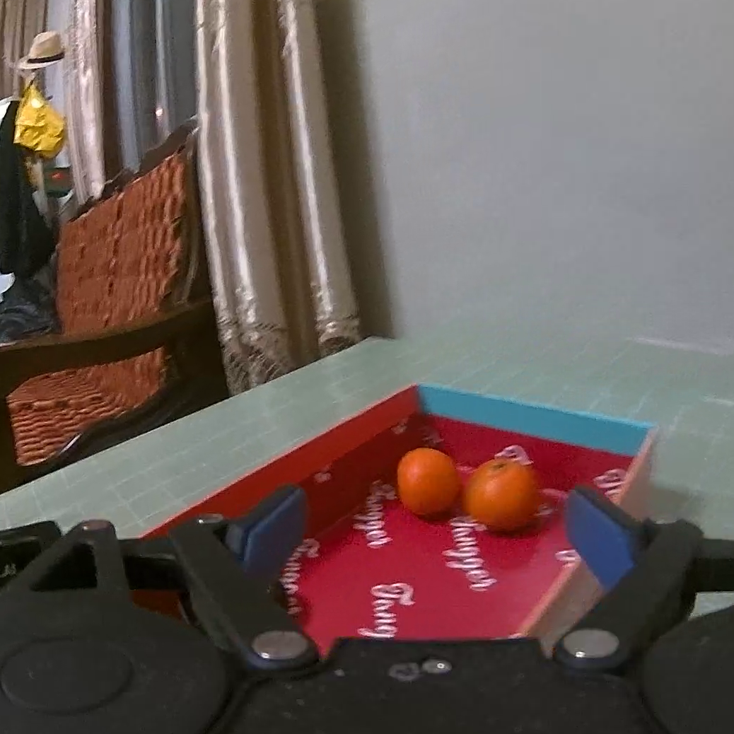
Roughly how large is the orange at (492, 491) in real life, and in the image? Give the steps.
Actual size ≈ 4.0 cm
Edges: (467, 483), (537, 506)
Size in pixels = √((537 − 467)² + (506 − 483)²) = 74 px
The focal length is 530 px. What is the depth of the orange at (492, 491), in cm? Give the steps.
Depth = focal length × actual size ÷ size in pixels = 530 × 4.0 ÷ 74 = 28.6 cm
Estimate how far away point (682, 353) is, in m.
0.486
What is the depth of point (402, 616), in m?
0.230
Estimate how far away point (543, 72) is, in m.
0.489
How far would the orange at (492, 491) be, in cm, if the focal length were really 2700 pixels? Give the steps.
Depth = focal length × actual size ÷ size in pixels = 2700 × 4.0 ÷ 74 = 145.9 cm
